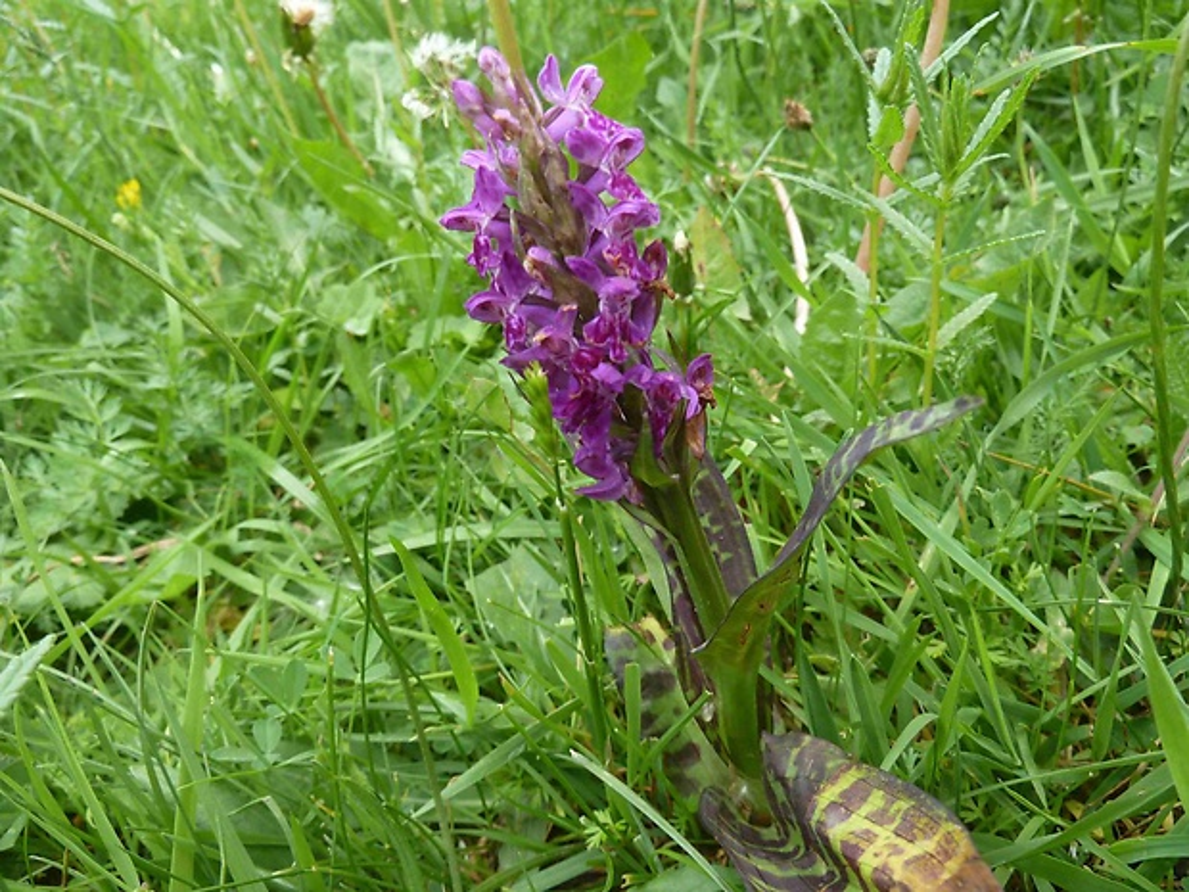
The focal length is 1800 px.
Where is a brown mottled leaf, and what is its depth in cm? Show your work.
Pixel: (666, 704)
Edge pixels: (628, 628), (704, 789)
Apparent span = √((704 - 628)² + (789 - 628)²) = 178 px
True span ≈ 3.5 cm
Depth = focal length × true span / apparent span = 1800 × 3.5 / 178 = 35.4 cm
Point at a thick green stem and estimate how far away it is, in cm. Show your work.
Pixel: (712, 616)
Edge pixels: (674, 486), (754, 774)
Apparent span = √((754 - 674)² + (774 - 486)²) = 299 px
True span ≈ 5.4 cm
Depth = focal length × true span / apparent span = 1800 × 5.4 / 299 = 32.5 cm
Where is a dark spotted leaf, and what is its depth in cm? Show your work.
Pixel: (787, 563)
Edge pixels: (708, 670), (961, 398)
Apparent span = √((961 - 708)² + (670 - 398)²) = 371 px
True span ≈ 6.4 cm
Depth = focal length × true span / apparent span = 1800 × 6.4 / 371 = 31.1 cm
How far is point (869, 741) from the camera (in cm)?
34.2
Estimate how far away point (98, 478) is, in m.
0.48
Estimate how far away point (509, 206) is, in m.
0.31
